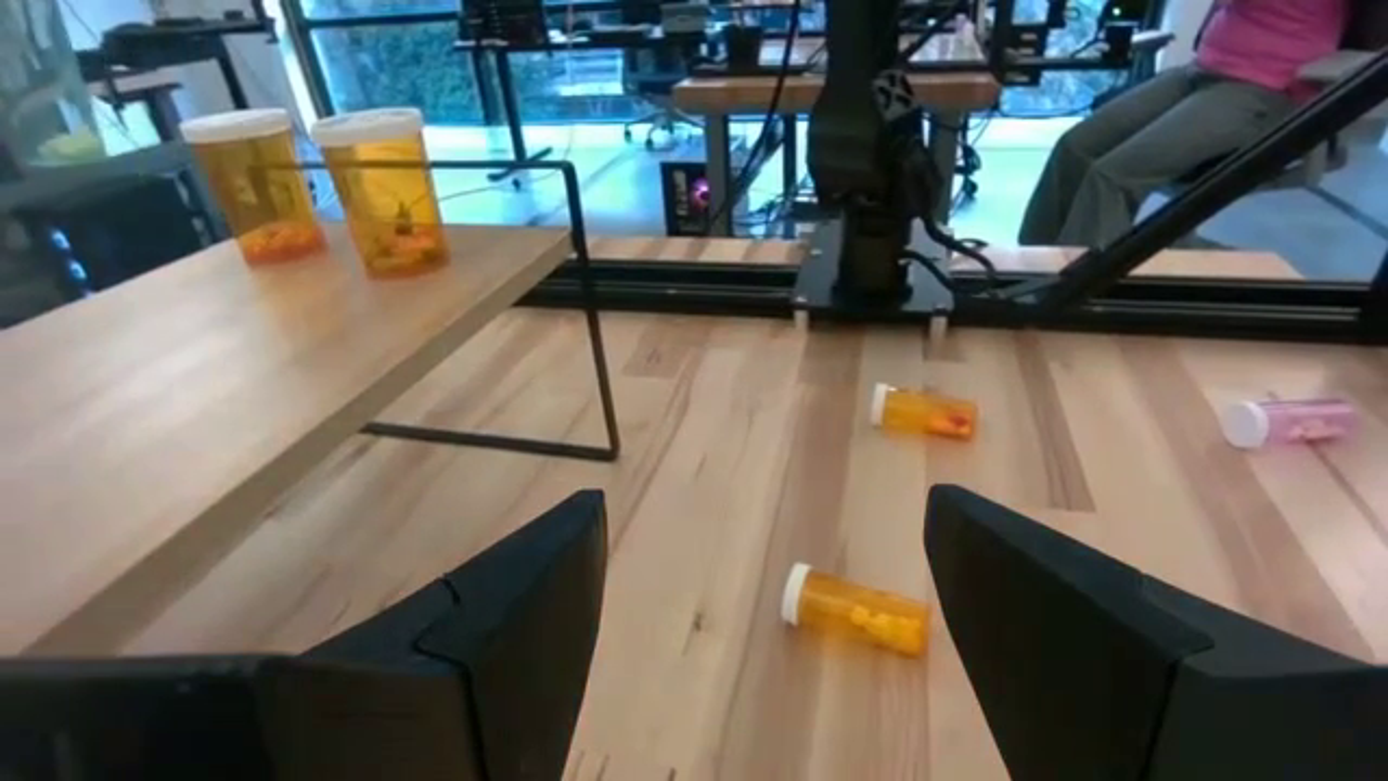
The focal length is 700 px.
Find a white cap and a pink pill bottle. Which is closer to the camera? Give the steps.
White cap: at (382, 122), depth ≈ 29.2 cm
Pink pill bottle: at (1261, 424), depth ≈ 40.1 cm
Comparison: 29.2 < 40.1
Answer: white cap
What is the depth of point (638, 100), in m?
4.12
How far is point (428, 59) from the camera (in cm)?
428.1
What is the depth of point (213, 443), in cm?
20.7
